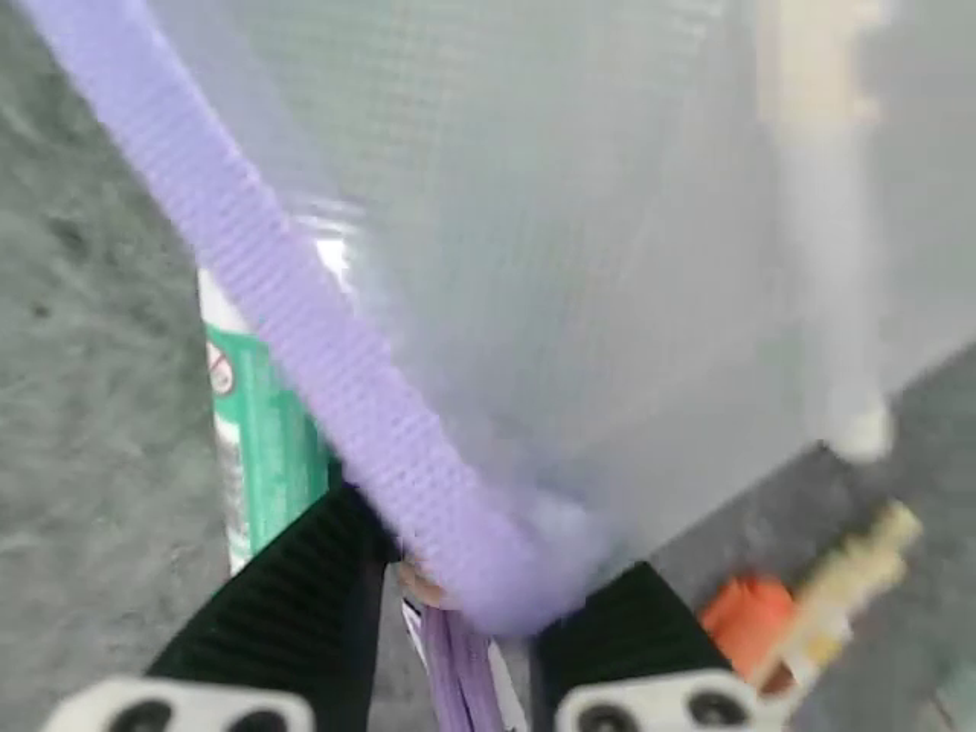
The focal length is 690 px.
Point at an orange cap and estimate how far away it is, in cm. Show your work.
Location: (748, 619)
Edges: (719, 590), (776, 643)
Size in the image = √((776 - 719)² + (643 - 590)²) = 78 px
Real size ≈ 1.7 cm
Distance from the camera = focal length · real size / size in the image = 690 · 1.7 / 78 = 15.0 cm
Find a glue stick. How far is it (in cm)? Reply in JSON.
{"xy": [252, 444], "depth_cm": 12.1}
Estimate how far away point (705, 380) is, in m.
0.14
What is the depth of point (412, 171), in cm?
11.8
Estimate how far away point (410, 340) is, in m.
0.13
